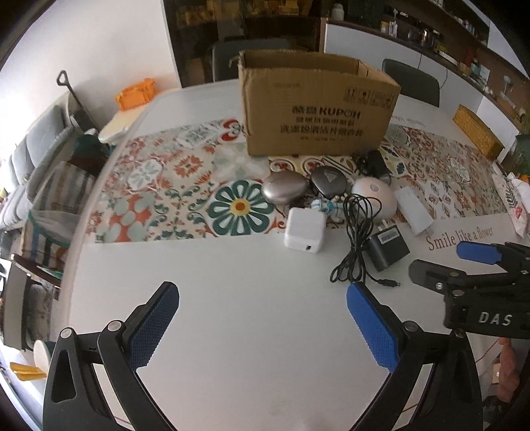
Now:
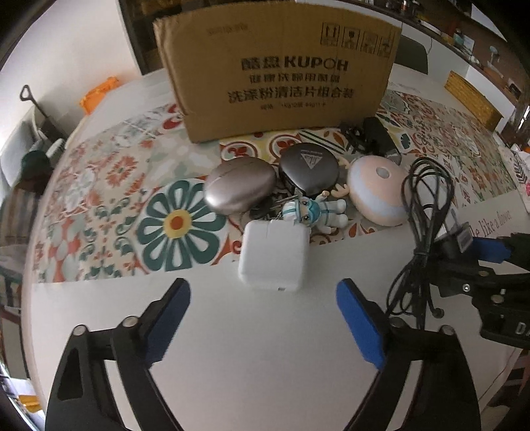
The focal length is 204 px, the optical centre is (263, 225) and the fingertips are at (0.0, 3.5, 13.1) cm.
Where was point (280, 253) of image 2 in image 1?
[310, 227]
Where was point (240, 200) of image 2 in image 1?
[285, 196]
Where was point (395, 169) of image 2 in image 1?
[383, 186]
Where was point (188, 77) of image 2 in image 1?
[256, 111]
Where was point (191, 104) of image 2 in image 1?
[254, 129]
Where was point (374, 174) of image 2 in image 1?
[368, 188]
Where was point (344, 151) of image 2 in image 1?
[353, 173]
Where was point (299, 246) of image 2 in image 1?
[321, 224]
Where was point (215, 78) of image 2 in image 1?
[275, 116]
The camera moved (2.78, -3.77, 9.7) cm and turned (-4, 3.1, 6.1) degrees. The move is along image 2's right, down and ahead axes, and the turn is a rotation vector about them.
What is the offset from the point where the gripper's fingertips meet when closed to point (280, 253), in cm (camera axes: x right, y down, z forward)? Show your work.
Same point in image 1: (310, 227)
Lens distortion: small
With the camera's turn undone = (310, 227) rotated by (4, -3.1, -6.1) degrees = (298, 208)
Parallax in y = 208 - 253 = -45 px
Pixels from centre = 208 - 225 = -17 px
Depth = (focal length * move down - pixels from centre * move ahead) / parallax = (204 * (-3.77) - (-17) * 9.7) / (-45) = (-769.08 - (-164.9)) / (-45) = -604.18 / (-45) = 13.4 cm
Right of the camera = (x - centre x) * depth / focal length = (280 - 263) * 13.4 / 204 = 1.1 cm
Down from the camera = (y - centre y) * depth / focal length = (253 - 225) * 13.4 / 204 = 1.8 cm
Offset = (right, down, depth) - fingertips = (1.1, 1.8, 13.4) - (0.0, 3.5, 13.1) = (1.1, -1.7, 0.3) cm
Is that point where the fingertips would close? maybe
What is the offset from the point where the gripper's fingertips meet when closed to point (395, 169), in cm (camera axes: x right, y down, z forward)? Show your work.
Same point in image 1: (383, 186)
Lens distortion: significant, but it mostly cancels in the depth
With the camera's turn undone = (383, 186) rotated by (4, -3.1, -6.1) degrees = (365, 161)
Parallax in x = 365 - 395 = -30 px
Pixels from centre = 365 - 263 = 102 px
Depth = (focal length * move right - pixels from centre * move ahead) / parallax = (204 * 2.78 - 102 * 9.7) / (-30) = (567.12 - 989.4) / (-30) = -422.28 / (-30) = 14.1 cm
Right of the camera: about 11.1 cm
Down from the camera: about -4.7 cm
Offset = (right, down, depth) - fingertips = (11.1, -4.7, 14.1) - (0.0, 3.5, 13.1) = (11.1, -8.2, 1.0) cm
Is that point where the fingertips would close? no
